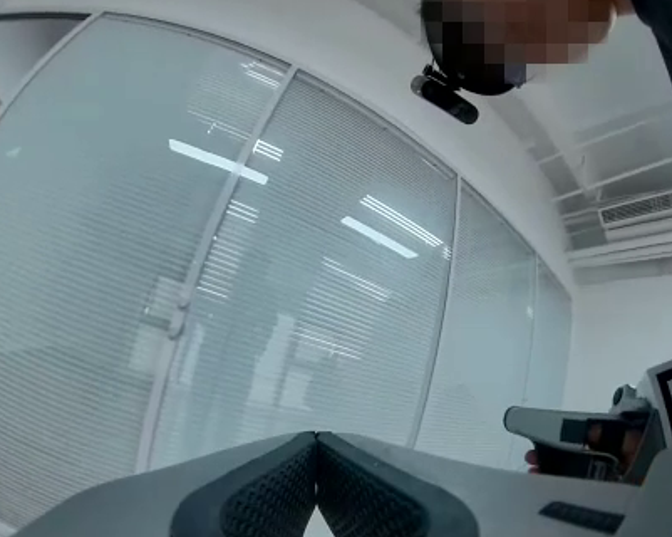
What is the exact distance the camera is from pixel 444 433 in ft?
3.43

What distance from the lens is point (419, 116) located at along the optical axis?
1393 millimetres

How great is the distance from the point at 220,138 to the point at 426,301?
1.07 metres

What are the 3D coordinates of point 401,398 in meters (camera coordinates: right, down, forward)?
(0.286, 0.538, 0.965)

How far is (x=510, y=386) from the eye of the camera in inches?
53.62

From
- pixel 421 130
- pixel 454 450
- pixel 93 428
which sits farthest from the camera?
pixel 421 130

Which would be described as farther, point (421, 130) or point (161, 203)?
point (421, 130)

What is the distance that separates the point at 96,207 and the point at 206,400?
0.72 metres

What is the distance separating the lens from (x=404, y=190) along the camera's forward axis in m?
1.19

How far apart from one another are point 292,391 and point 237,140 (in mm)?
929

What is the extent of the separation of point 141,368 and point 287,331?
1.569ft

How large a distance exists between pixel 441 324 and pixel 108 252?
52.87 inches

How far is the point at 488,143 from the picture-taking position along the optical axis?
1751mm

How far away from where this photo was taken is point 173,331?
652 millimetres

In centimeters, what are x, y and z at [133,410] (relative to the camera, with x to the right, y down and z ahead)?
(-60.6, 40.5, 54.1)

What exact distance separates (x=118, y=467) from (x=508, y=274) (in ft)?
7.12

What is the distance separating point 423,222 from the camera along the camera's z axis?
120.9 centimetres

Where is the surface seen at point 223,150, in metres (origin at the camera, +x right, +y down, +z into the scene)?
(-0.390, -0.436, 0.839)

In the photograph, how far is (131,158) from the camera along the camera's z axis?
2.246 feet

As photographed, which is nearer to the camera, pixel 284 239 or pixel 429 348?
pixel 284 239

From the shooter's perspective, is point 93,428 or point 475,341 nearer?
point 93,428

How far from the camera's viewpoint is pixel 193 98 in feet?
2.69

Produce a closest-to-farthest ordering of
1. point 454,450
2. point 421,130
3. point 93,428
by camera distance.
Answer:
point 93,428 < point 454,450 < point 421,130
